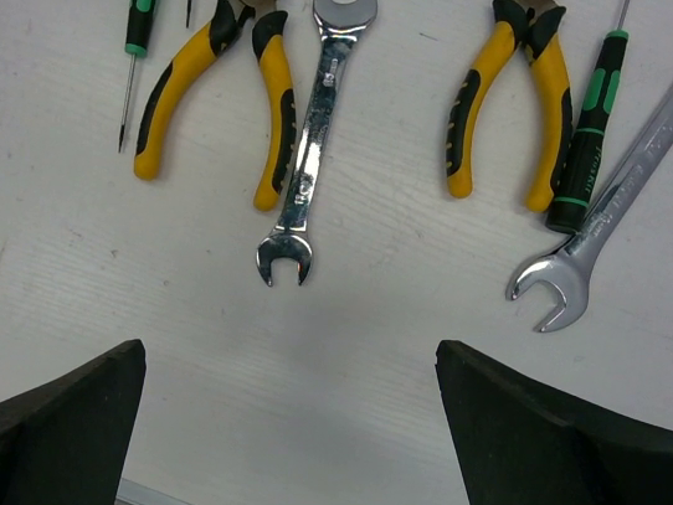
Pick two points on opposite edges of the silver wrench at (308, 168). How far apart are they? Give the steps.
Real size ~ 12.8 cm
Opposite edges: (288, 258), (345, 4)
Apparent size = sqrt((345 - 288)**2 + (258 - 4)**2) = 260 px
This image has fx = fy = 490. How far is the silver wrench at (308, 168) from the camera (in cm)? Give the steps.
Distance = focal length * real size / apparent size = 490 * 12.8 / 260 = 24.1 cm
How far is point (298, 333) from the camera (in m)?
0.25
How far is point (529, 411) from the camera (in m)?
0.09
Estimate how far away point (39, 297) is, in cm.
25.7
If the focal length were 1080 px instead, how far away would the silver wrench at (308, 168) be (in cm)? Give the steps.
Distance = focal length * real size / apparent size = 1080 * 12.8 / 260 = 53.2 cm
